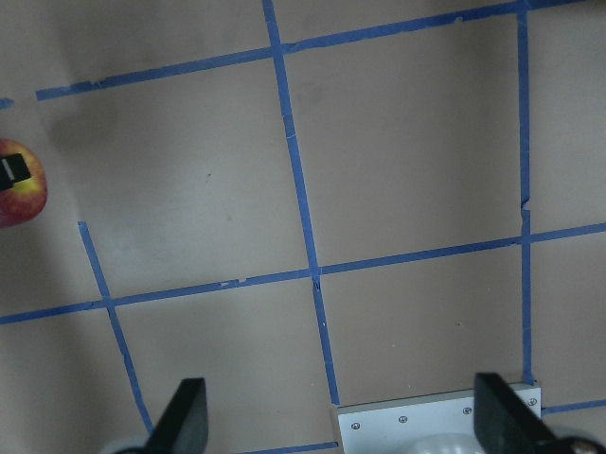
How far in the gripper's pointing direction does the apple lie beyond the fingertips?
221 mm

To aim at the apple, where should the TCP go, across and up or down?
left by 254 mm / up by 56 mm

